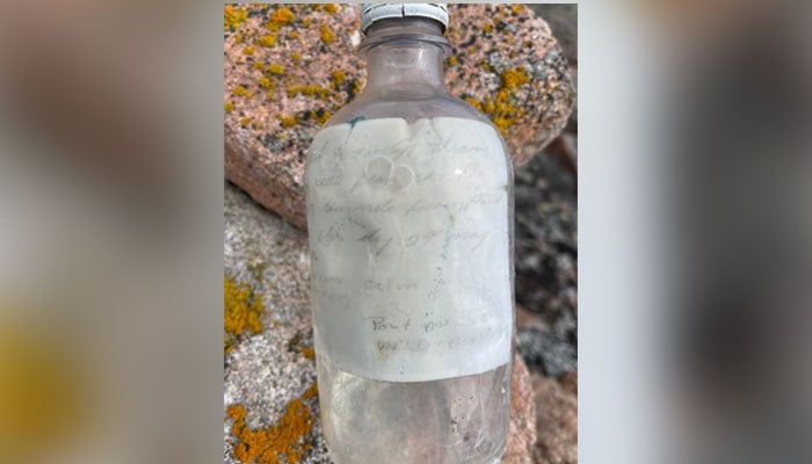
the handwritten note measured width: 95 mm
measured depth of the handwritten note: 178 mm
